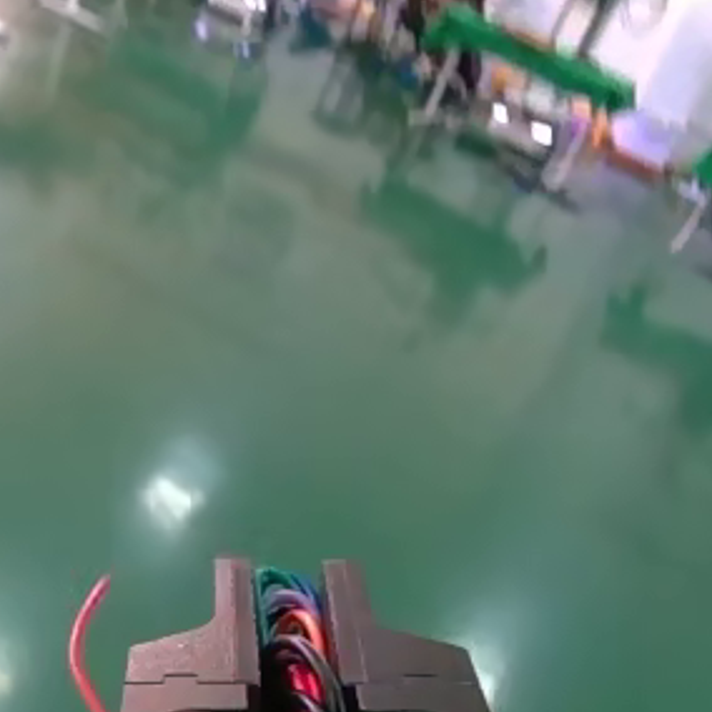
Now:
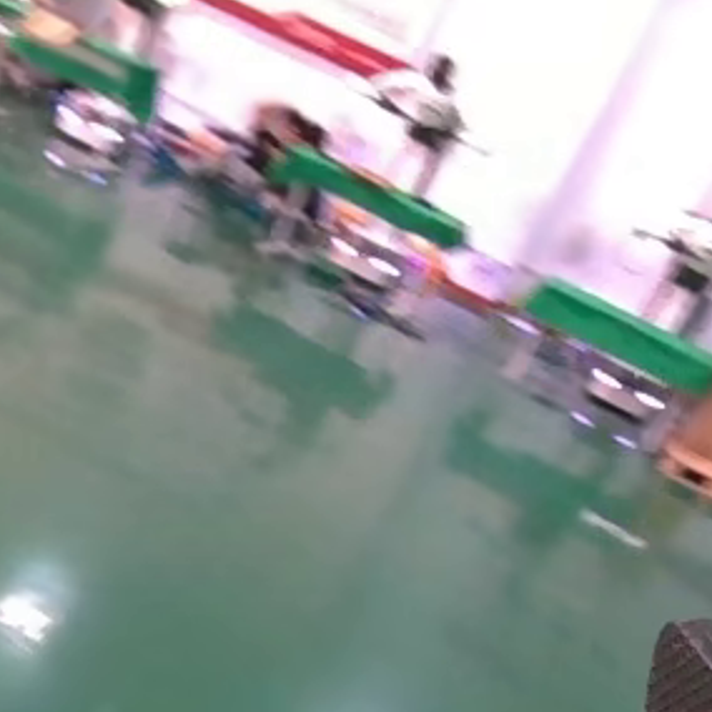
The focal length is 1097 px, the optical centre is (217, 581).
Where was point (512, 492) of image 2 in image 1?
[672, 372]
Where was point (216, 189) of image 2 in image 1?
[367, 56]
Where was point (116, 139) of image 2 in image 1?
[259, 7]
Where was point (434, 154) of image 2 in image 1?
[602, 6]
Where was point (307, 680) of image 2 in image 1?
[438, 558]
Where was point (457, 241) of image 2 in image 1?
[623, 103]
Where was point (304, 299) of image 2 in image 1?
[456, 170]
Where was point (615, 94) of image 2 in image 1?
out of view
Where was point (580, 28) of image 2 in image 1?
out of view
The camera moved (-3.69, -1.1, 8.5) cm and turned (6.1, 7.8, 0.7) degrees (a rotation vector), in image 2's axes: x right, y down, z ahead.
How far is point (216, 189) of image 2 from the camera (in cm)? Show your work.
Match in image 1: (367, 56)
Lens distortion: small
Without the rotation = (367, 56) rotated by (-6.1, -7.8, -0.7) degrees = (208, 196)
Parallax in x = 208 - 216 = -8 px, too small to triangulate
Depth by eye ≈ 620.9 cm
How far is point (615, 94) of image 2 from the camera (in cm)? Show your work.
Match in image 1: out of view, so can't triangulate
Depth by eye ≈ 564.8 cm
